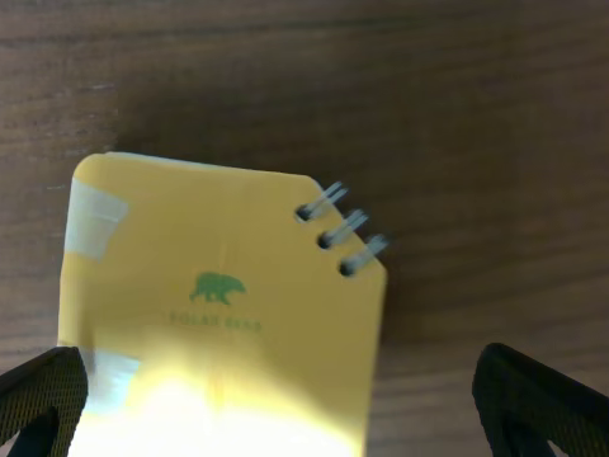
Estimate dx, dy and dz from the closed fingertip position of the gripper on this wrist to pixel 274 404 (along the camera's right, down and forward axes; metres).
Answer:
(0.000, 0.006, 0.001)

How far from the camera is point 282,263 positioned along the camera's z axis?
0.097m

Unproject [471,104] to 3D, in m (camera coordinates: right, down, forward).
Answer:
(0.047, -0.035, 0.118)

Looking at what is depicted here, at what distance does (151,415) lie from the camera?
0.094 m

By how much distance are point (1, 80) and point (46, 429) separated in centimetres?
9.3

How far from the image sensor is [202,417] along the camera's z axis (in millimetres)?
94

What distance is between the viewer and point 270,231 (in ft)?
0.320

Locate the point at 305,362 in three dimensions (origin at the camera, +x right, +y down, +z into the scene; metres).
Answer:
(0.000, 0.031, 0.096)

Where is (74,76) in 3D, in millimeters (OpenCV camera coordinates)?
(-64, -42, 110)

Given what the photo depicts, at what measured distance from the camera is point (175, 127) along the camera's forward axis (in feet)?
0.370

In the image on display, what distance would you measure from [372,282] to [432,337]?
3.3cm

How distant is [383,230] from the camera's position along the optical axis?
0.387 ft

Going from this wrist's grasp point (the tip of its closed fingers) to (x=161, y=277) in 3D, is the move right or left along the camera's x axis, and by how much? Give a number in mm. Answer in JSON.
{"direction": "left", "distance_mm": 27}

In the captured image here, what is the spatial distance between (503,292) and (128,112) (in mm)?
117

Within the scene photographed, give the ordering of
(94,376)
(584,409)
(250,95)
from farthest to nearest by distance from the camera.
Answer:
(250,95), (94,376), (584,409)

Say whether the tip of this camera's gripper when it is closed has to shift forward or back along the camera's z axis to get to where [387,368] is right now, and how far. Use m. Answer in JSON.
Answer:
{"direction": "forward", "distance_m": 0.025}

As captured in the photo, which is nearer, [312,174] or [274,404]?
[274,404]

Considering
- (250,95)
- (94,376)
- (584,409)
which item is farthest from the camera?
(250,95)

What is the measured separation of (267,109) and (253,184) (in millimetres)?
28

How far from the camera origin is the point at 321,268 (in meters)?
0.099

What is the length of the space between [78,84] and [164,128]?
2.7 centimetres

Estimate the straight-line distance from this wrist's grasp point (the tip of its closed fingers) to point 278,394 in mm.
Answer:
4

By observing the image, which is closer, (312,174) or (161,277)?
(161,277)

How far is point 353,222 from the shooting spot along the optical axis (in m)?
0.116

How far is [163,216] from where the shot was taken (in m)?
0.095

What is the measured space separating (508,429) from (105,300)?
0.298 feet
